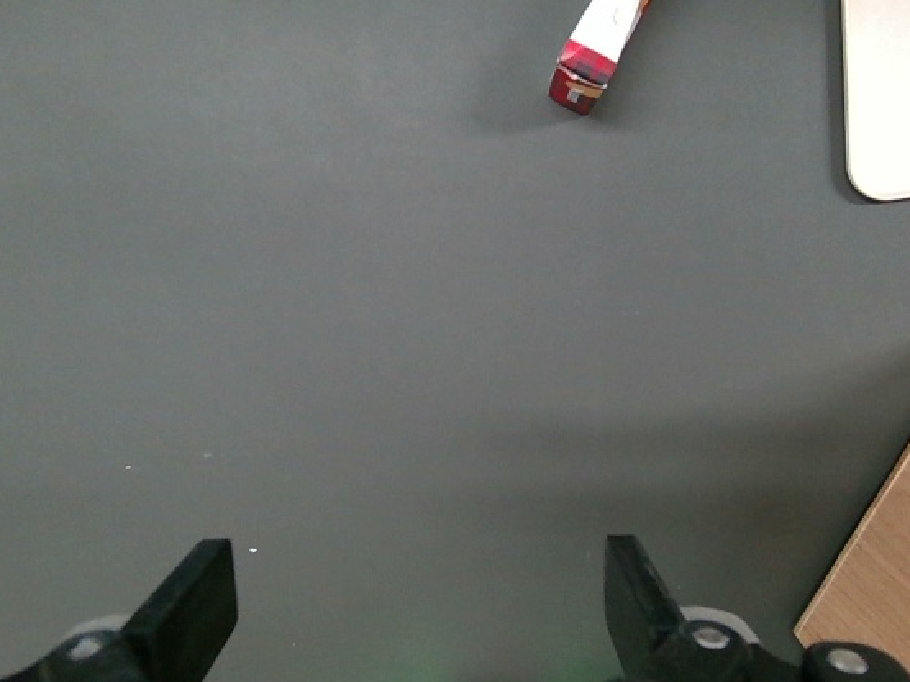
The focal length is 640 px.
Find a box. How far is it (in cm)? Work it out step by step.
Location: (615, 22)
Edges: (589, 4), (635, 28)
Size in pixels = √((635 − 589)² + (28 − 4)²) = 52 px
Actual size ≈ 3.8 cm
Depth = focal length × actual size ÷ size in pixels = 640 × 3.8 ÷ 52 = 46.8 cm
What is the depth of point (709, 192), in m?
0.57
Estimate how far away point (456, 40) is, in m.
0.55
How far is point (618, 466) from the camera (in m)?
0.61
